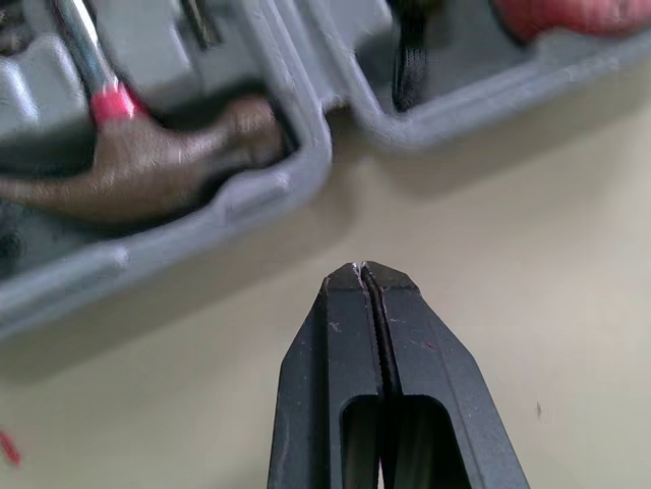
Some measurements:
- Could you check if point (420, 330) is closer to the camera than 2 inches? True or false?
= false
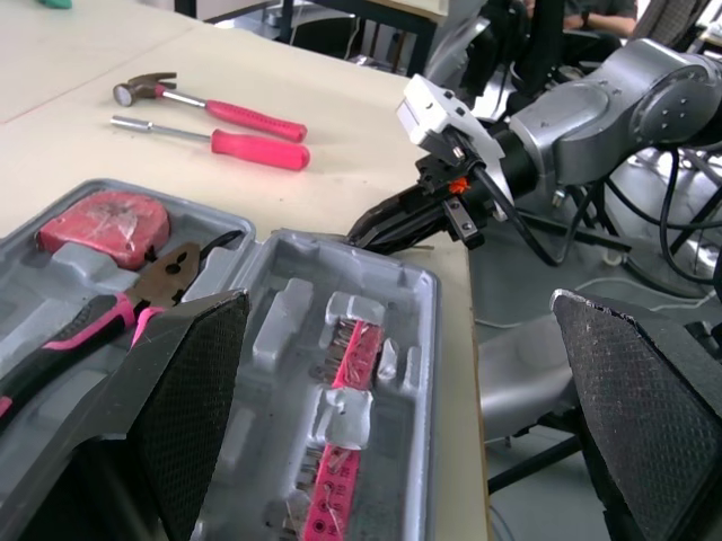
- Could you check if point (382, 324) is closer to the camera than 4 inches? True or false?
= false
